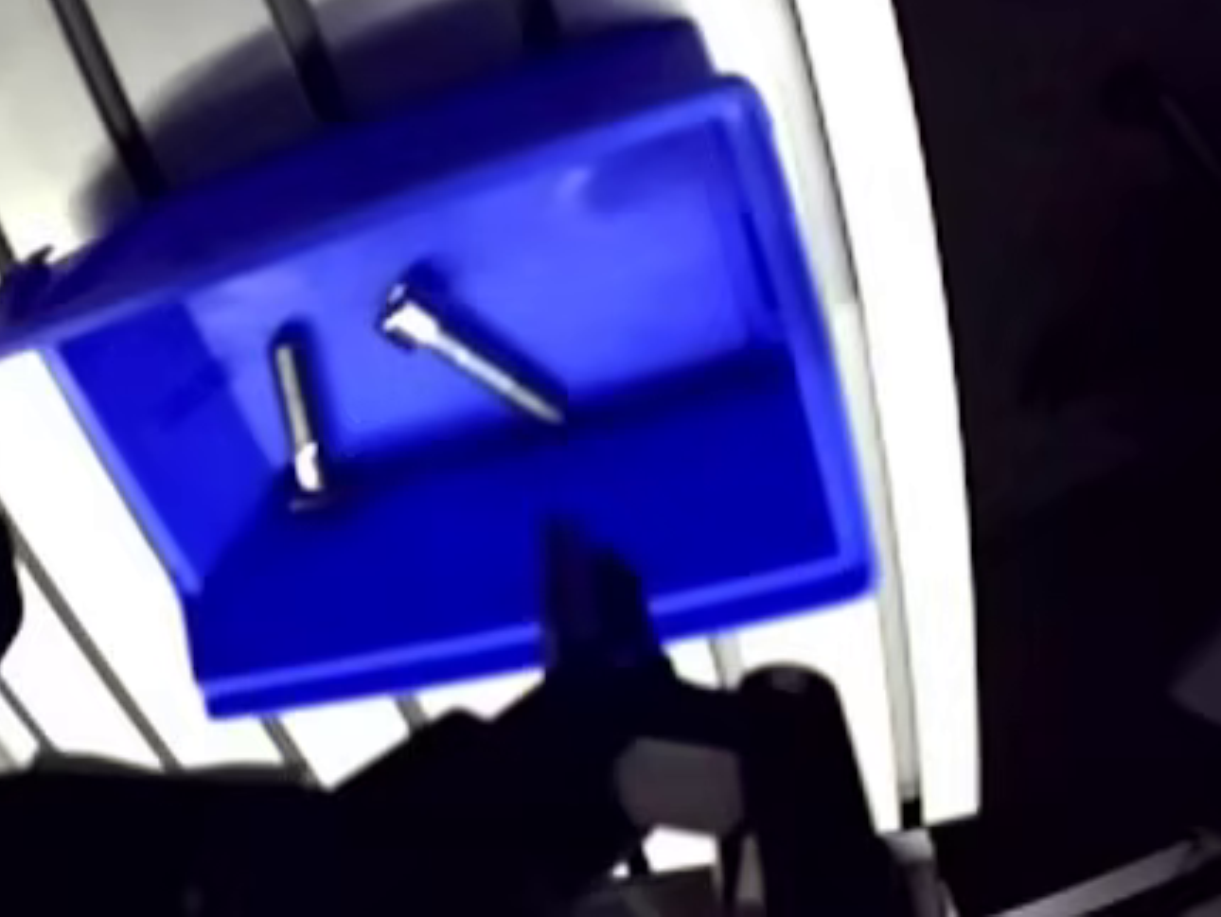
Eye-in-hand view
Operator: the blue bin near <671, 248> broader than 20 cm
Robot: no
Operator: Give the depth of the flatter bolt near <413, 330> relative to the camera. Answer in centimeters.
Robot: approx. 24.6 cm
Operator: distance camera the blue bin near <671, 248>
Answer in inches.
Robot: approx. 9.4 in
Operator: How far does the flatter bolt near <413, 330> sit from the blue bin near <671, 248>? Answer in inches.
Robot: approx. 2.4 in
